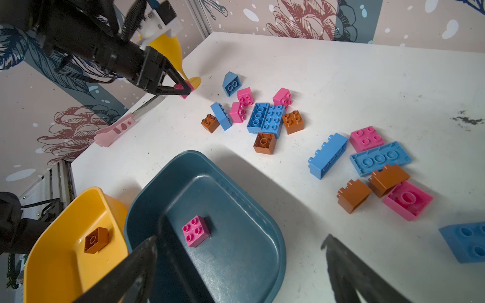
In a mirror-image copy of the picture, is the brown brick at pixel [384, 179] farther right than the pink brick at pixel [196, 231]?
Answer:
No
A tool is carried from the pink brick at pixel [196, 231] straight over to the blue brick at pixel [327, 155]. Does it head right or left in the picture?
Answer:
Right
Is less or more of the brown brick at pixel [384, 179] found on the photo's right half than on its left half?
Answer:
More
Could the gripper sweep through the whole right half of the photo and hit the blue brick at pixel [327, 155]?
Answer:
Yes
